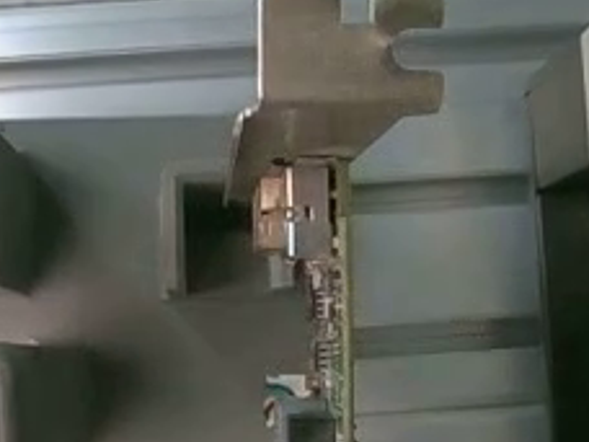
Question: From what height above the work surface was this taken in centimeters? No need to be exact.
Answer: 28 centimetres.

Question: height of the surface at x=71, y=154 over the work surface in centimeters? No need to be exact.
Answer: 0 centimetres.

